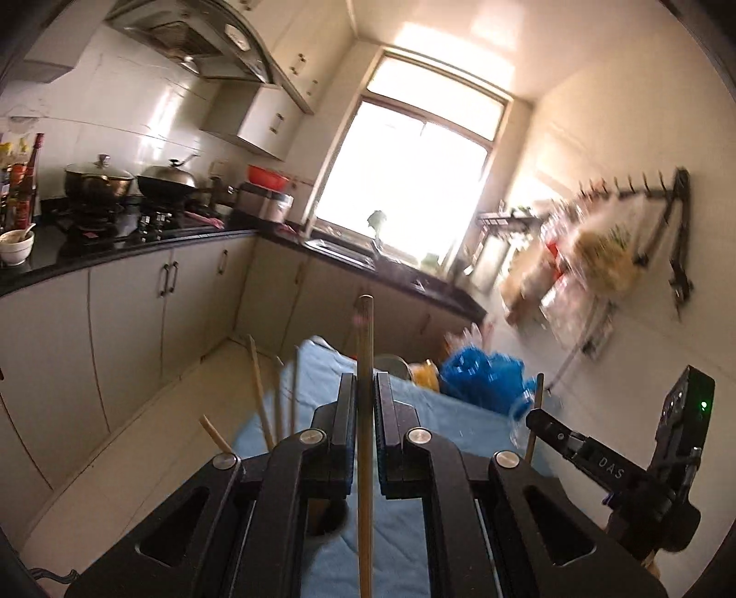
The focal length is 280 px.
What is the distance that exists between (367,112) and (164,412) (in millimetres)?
2421

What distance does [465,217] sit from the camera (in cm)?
197.4

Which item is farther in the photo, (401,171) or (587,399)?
(401,171)

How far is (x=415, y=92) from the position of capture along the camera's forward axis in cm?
179.6

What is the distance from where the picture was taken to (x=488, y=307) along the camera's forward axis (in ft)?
5.139

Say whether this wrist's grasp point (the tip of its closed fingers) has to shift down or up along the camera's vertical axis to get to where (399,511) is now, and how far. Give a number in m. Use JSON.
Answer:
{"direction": "down", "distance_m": 0.263}

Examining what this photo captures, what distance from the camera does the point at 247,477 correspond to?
63 millimetres

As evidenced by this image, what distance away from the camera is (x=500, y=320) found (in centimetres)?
137.2

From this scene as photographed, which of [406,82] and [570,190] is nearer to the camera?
[570,190]

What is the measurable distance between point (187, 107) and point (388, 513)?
5.925 ft

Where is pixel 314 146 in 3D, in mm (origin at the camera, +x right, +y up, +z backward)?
(-385, 1233, -1880)

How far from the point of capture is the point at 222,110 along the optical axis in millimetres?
1160

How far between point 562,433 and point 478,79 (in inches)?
101.64

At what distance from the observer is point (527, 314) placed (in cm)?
111.3

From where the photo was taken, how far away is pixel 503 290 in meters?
1.279

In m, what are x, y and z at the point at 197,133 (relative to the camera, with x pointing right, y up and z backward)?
(-0.978, 1.016, -1.199)

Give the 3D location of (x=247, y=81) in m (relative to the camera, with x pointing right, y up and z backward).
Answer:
(-0.581, 1.119, -0.967)

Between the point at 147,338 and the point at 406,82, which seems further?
the point at 406,82

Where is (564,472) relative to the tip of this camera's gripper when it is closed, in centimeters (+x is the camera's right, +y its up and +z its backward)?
(57.9, -44.4, -43.4)

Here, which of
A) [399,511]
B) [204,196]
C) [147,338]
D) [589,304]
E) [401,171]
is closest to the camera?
[399,511]

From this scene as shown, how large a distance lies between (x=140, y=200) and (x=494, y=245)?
2.015 metres

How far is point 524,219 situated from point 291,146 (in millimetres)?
1724

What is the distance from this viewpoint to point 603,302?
0.665m

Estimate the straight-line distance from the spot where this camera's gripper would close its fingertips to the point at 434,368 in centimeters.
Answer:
96.0

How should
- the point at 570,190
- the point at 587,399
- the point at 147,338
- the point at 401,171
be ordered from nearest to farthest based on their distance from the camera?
the point at 587,399 < the point at 147,338 < the point at 570,190 < the point at 401,171

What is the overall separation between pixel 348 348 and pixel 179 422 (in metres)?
1.055

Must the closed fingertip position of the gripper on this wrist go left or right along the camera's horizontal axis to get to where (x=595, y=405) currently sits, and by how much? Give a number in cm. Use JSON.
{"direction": "right", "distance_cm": 65.9}
